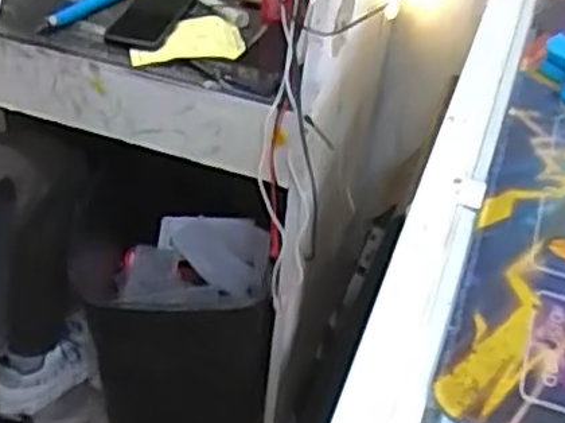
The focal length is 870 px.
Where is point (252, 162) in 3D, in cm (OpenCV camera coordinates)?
(-3.9, -6.4, 111.8)

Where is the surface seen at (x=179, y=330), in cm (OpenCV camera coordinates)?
(-14.7, 16.9, 125.4)

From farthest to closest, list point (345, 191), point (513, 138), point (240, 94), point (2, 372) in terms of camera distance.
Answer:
point (2, 372), point (345, 191), point (240, 94), point (513, 138)

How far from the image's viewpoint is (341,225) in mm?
1485

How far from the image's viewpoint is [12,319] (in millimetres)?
1560

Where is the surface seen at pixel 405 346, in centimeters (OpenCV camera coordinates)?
(6.1, 6.6, 42.9)

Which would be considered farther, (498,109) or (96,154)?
(96,154)

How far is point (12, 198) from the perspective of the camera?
1.064m

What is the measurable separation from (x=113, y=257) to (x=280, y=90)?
1.789 ft

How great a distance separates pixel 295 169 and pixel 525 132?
554 mm

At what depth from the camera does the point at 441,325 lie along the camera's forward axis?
442 mm

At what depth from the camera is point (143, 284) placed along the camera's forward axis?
1.509m

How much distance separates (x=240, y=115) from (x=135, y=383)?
0.489 meters

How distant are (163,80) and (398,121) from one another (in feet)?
1.958

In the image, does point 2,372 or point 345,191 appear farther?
point 2,372

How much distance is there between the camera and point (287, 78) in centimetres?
104.7

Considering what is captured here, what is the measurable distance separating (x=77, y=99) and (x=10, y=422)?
2.162 feet

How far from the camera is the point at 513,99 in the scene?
1.969ft

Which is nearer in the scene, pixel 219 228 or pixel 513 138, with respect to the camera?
pixel 513 138

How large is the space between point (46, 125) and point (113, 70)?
17.6 cm

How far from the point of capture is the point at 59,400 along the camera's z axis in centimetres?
159.1

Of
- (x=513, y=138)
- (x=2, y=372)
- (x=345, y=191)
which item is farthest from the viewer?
(x=2, y=372)

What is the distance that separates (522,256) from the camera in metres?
0.483
